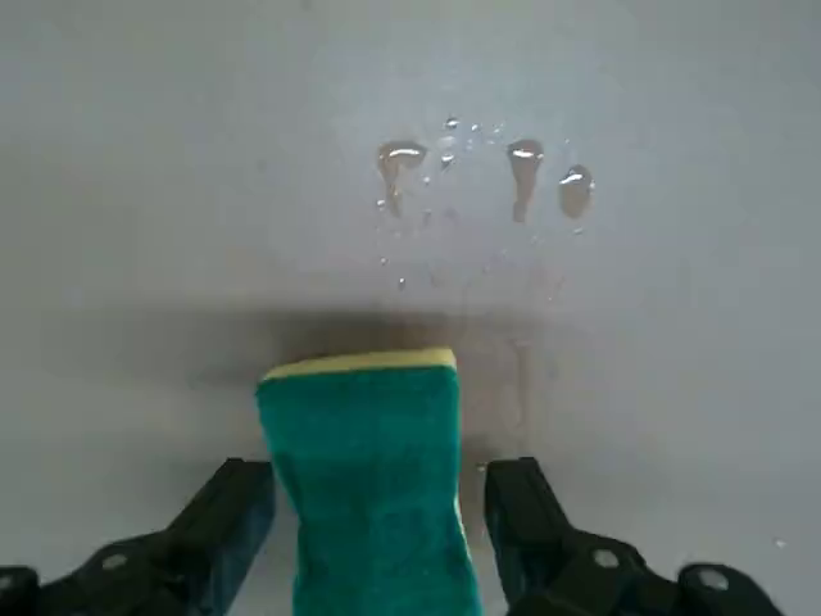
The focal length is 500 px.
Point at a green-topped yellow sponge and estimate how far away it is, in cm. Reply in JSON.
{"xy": [361, 426], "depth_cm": 16.2}
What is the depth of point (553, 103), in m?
0.176
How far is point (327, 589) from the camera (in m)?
0.172
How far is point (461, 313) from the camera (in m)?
0.188
